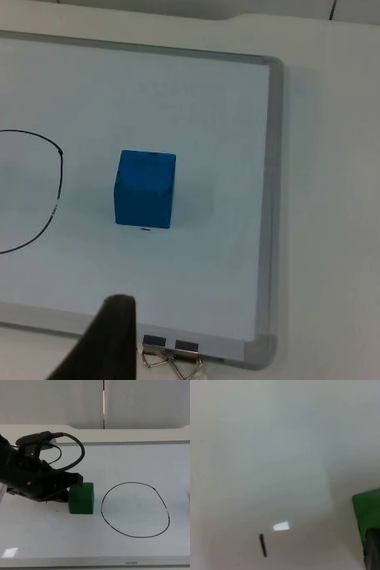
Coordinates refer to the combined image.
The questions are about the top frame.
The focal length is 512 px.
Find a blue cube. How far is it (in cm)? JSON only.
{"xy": [144, 187], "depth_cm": 43.1}
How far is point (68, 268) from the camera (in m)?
0.440
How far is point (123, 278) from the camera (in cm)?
43.4
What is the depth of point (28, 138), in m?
0.544
